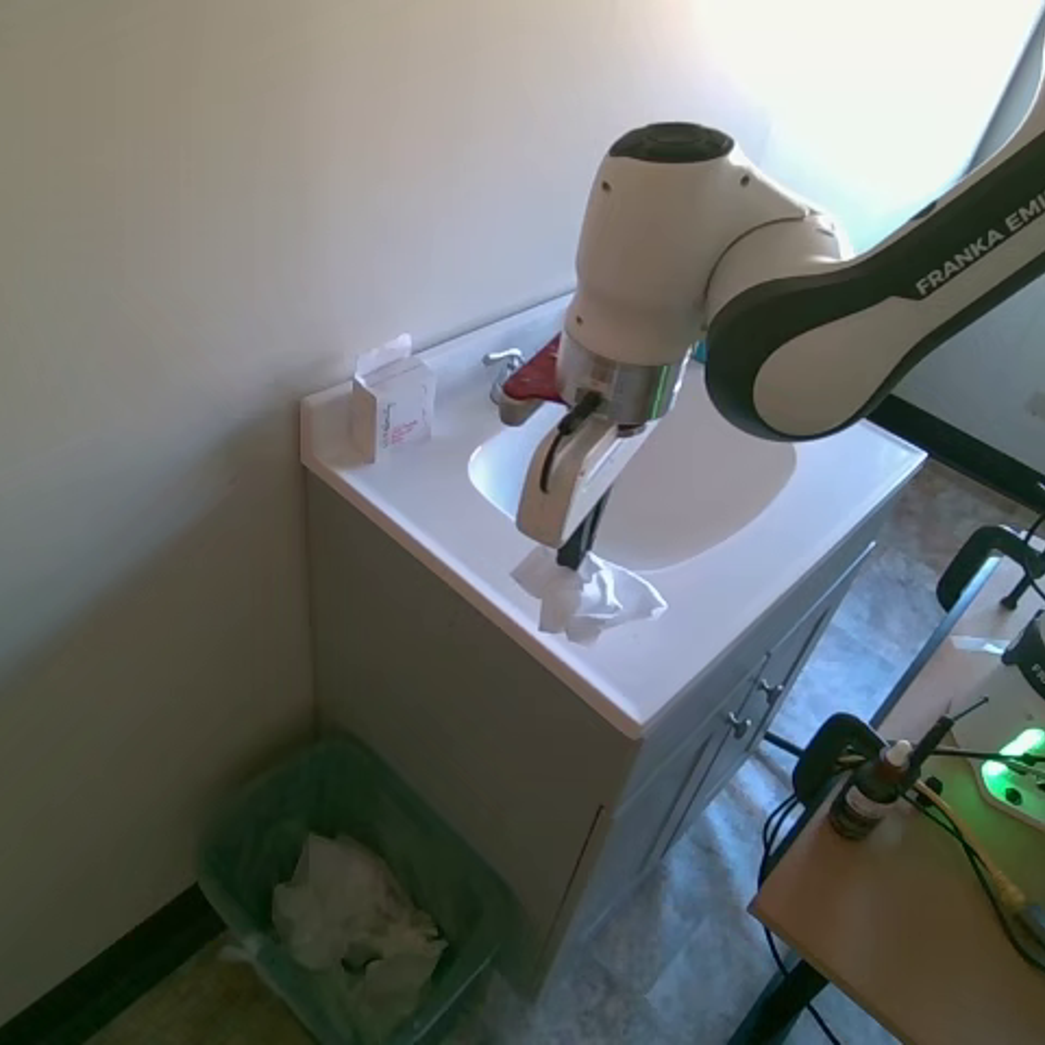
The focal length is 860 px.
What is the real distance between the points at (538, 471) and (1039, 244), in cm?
29.3
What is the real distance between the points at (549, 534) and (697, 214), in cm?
22.0
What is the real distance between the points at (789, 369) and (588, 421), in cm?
16.5
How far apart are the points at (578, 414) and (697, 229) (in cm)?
13.4
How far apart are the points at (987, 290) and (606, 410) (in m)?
0.23
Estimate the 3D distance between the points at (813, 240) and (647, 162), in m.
0.10
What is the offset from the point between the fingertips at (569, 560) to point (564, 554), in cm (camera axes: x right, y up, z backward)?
-0.5, 0.6, 1.7
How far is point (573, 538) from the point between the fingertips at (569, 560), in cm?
4.2
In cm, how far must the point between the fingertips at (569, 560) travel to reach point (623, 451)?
12.0
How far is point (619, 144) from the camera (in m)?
0.50
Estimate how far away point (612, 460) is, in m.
0.63
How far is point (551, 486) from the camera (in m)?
0.56
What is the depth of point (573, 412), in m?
0.56
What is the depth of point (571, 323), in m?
0.56
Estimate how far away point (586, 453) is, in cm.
56.1
